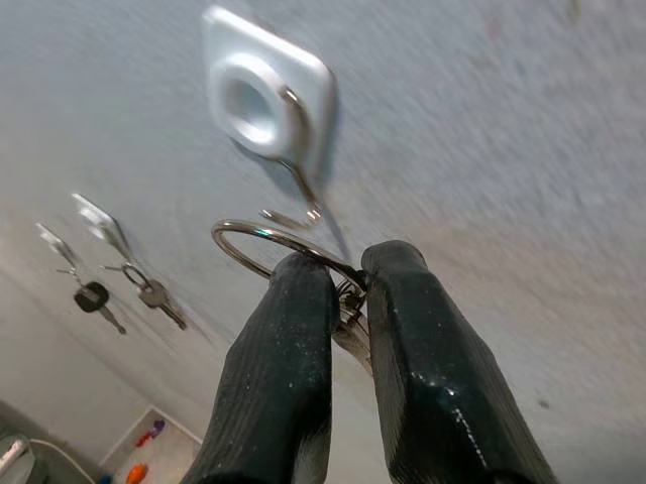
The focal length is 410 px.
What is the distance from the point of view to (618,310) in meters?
0.11

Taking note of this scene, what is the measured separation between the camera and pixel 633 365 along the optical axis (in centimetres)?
11.7

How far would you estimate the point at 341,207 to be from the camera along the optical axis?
140 mm

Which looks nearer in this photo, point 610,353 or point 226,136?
point 610,353

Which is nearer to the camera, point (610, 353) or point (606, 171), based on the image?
point (606, 171)

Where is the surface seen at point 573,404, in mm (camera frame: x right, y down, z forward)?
(88, 59, 142)

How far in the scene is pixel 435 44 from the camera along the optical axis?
86 millimetres

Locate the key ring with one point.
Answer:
(265, 243)

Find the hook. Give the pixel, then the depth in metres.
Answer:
(312, 213), 0.151 metres

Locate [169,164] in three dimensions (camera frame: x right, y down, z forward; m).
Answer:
(-0.072, -0.034, 0.192)

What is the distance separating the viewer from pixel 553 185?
0.304 feet

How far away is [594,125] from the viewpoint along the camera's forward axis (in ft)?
0.26

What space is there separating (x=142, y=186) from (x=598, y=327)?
21.6cm

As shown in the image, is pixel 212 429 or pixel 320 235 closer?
pixel 212 429

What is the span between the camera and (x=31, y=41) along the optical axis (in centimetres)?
19.3

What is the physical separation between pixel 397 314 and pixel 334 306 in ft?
0.05

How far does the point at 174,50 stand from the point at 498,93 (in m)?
0.11

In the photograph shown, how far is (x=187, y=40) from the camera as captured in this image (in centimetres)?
13.0

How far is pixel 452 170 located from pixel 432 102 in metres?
0.02
